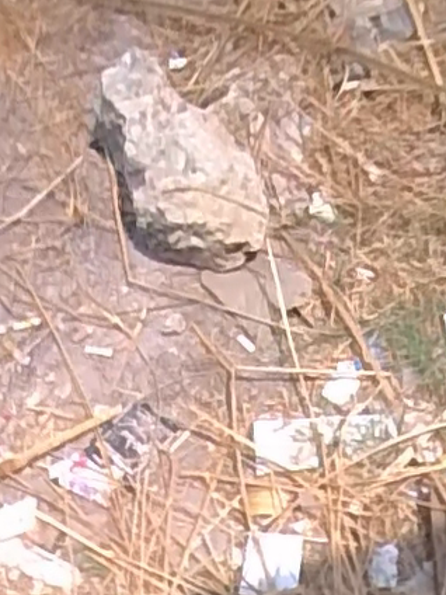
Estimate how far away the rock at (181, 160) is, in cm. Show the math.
Edges: (101, 73), (261, 250)
Real size: about 29.6 cm
Size in the image = sqrt((261 - 101)^2 + (250 - 73)^2) = 239 px
Focal length: about 840 px
Depth = focal length * real size / size in the image = 840 * 29.6 / 239 = 104.0 cm
